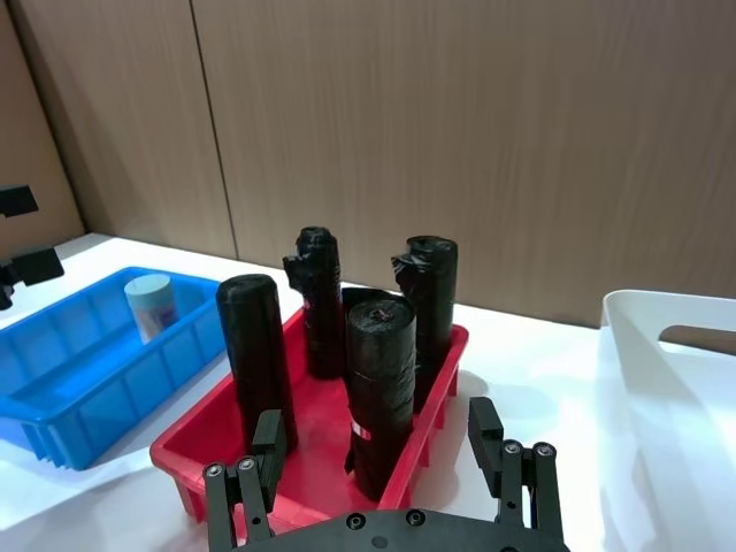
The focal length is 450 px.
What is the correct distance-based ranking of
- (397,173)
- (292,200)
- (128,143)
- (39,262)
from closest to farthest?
(39,262), (397,173), (292,200), (128,143)

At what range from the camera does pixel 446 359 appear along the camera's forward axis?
39.7 centimetres

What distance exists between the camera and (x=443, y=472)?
0.378 meters

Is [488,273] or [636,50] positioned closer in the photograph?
[636,50]

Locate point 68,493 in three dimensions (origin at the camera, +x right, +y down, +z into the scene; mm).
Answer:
(-246, 180, 371)

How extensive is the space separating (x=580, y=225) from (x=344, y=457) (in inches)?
14.11

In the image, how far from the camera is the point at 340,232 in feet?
2.182

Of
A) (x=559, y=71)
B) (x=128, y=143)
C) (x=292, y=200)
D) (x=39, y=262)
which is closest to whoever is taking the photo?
(x=39, y=262)

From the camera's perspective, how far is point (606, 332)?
1.194 feet

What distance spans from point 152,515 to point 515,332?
423 millimetres

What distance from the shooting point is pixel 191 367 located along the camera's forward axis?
0.492 metres

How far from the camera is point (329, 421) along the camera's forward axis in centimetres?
43.0

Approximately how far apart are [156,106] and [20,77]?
0.939 ft

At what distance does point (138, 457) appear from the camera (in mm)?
402

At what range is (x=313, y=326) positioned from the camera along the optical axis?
1.499 ft

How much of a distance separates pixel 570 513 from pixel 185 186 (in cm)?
71.1

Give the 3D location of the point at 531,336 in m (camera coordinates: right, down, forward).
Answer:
(0.201, 0.073, 0.547)

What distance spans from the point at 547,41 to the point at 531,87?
44 millimetres

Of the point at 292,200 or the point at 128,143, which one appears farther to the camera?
the point at 128,143

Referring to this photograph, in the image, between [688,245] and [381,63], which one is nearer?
[688,245]

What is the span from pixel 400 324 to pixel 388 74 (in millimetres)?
374

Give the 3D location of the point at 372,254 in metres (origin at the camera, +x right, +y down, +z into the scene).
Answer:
(0.009, -0.031, 0.657)

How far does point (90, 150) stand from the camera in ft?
2.735
